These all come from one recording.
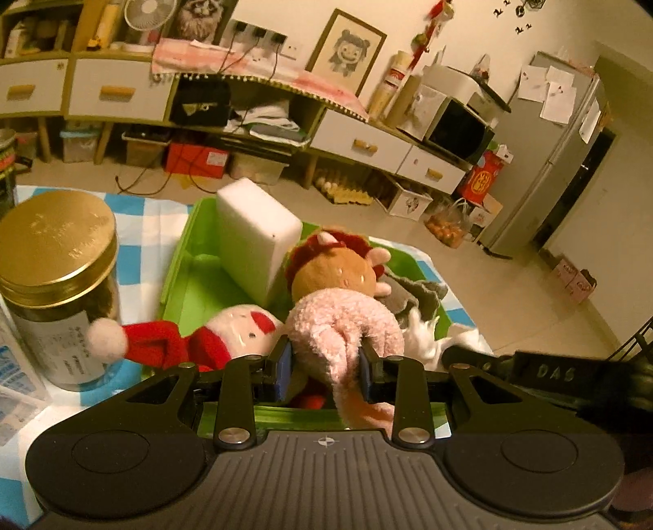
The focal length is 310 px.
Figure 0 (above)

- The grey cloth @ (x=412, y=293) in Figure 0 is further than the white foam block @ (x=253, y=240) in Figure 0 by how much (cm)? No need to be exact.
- 4 cm.
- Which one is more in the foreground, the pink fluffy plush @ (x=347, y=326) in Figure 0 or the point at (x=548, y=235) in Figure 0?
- The pink fluffy plush @ (x=347, y=326) in Figure 0.
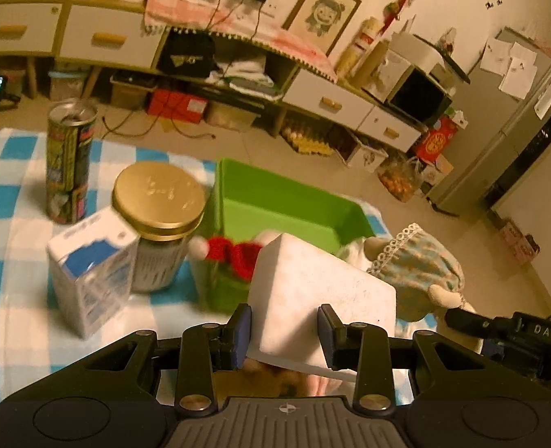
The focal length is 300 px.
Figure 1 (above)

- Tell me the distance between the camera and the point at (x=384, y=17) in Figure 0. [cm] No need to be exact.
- 100 cm.
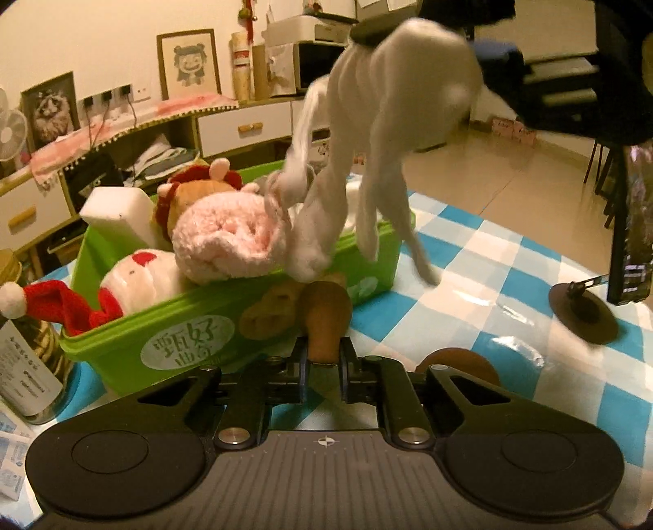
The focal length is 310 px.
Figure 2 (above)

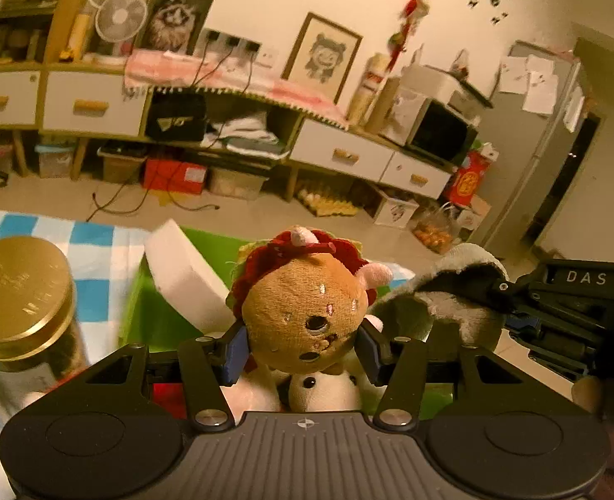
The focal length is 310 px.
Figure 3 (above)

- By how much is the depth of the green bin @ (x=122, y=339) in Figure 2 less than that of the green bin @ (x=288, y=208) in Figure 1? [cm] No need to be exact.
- 35 cm.
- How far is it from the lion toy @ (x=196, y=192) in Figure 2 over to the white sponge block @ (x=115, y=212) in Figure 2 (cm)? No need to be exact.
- 7 cm.
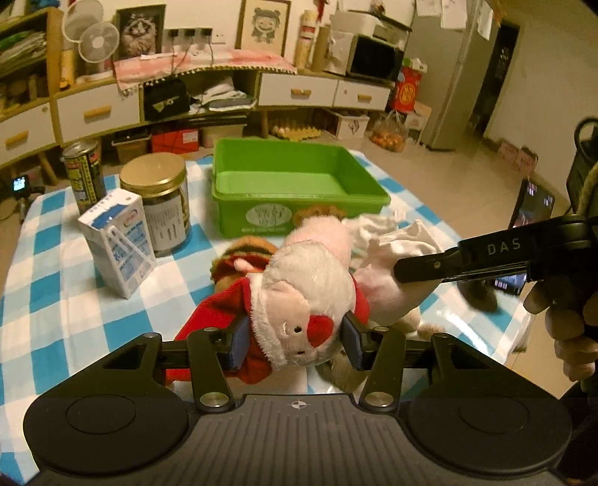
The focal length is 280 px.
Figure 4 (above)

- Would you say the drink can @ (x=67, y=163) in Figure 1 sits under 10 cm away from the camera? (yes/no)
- No.
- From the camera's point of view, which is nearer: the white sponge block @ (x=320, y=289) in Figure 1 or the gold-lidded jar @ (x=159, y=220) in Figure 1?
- The white sponge block.
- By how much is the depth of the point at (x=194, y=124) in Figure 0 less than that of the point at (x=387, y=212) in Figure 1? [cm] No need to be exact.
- 64 cm.
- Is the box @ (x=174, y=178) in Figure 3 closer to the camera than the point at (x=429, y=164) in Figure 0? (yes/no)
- Yes.
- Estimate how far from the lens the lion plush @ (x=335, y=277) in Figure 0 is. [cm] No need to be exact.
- 20 cm.
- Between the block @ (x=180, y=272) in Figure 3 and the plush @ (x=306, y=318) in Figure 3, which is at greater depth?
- The block.
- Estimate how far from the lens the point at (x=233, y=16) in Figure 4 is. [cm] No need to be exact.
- 101 cm.
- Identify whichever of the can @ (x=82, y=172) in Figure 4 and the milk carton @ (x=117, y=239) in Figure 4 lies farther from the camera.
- The can.
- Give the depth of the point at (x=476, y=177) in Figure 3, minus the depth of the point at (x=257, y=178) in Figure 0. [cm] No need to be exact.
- 51 cm.
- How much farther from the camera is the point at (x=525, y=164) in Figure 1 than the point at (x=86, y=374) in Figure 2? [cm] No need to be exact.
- 255 cm.
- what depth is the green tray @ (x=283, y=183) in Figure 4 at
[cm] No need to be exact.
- 49 cm.
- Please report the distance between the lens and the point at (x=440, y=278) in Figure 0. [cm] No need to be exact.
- 49 cm.
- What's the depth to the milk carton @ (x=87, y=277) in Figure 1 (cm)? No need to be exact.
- 17 cm.
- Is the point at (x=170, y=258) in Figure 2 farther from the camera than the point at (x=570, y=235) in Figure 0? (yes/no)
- No.
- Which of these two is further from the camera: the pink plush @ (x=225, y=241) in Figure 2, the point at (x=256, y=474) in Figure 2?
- The pink plush @ (x=225, y=241) in Figure 2.
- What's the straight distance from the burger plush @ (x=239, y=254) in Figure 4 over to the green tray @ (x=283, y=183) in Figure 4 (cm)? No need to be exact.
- 27 cm.
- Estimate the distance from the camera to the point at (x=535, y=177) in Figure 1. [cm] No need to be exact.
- 259 cm.
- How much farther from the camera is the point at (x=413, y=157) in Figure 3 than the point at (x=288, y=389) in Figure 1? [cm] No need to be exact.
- 115 cm.
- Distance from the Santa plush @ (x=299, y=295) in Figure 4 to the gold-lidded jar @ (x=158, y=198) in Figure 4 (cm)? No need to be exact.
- 22 cm.
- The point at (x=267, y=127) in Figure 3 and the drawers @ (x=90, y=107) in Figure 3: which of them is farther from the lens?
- The point at (x=267, y=127) in Figure 3.
